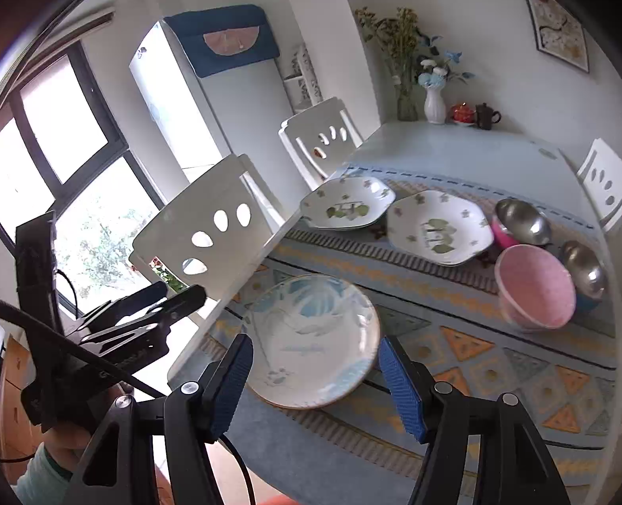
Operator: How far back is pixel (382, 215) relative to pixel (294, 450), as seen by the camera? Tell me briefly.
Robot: Behind pixel (294, 450), at a greater camera distance, sits pixel (382, 215), by 9.7 inches.
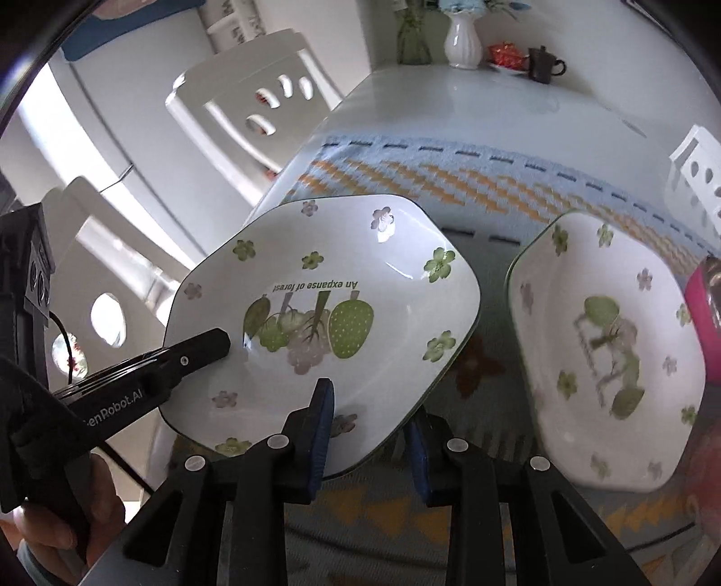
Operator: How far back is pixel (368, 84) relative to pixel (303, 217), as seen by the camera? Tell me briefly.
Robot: Behind pixel (303, 217), at a greater camera distance, sits pixel (368, 84), by 8.4 inches.
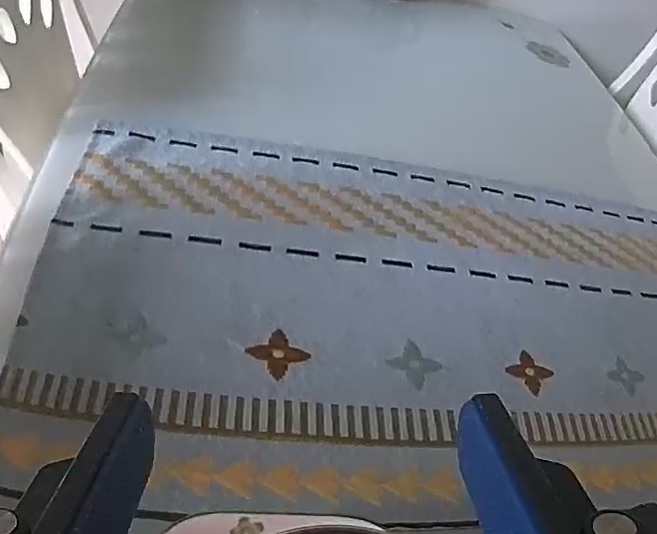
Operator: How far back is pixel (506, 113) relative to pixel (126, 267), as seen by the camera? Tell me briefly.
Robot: Behind pixel (126, 267), at a greater camera distance, sits pixel (506, 113), by 12.7 inches.
